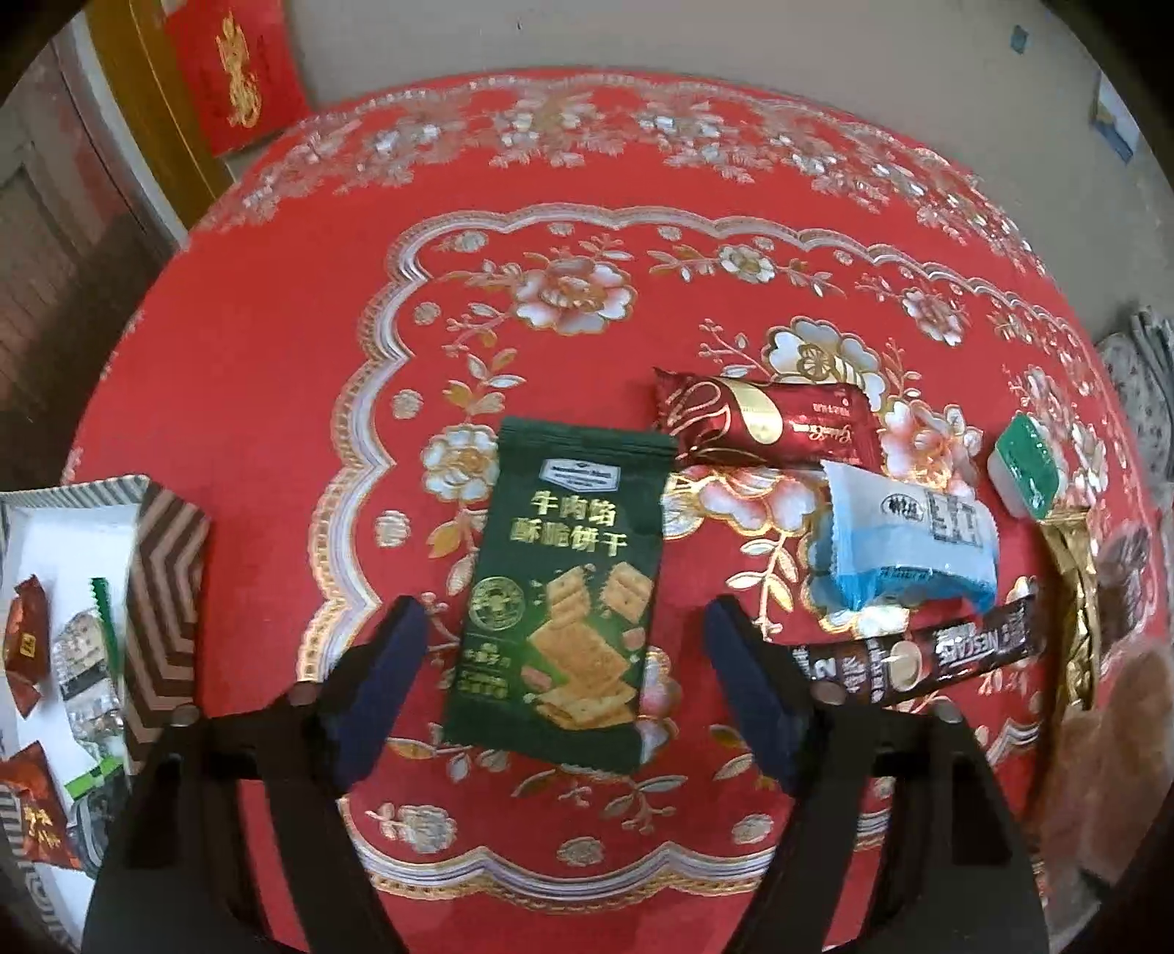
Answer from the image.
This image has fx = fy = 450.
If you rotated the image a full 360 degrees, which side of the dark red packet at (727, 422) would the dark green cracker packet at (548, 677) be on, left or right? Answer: left
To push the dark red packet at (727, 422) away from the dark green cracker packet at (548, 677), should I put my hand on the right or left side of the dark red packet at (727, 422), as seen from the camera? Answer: left
